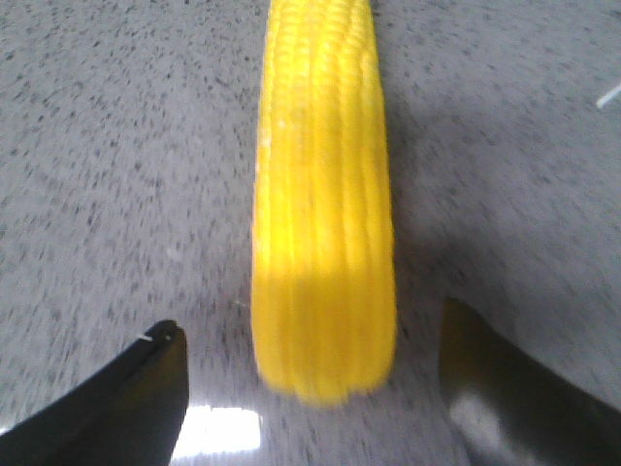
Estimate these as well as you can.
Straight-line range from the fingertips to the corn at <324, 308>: 0.041 meters.
